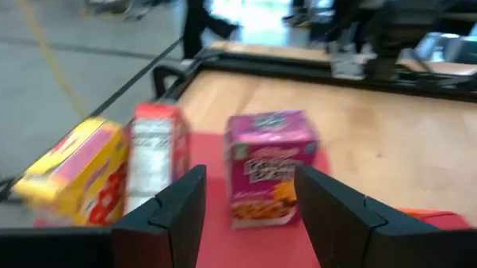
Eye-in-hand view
Which side of the image is free of the yellow box located at x=77, y=173, left or right?
Answer: right
Is the yellow box located at x=77, y=173's pixel x-coordinate less than half the image width?
Answer: yes
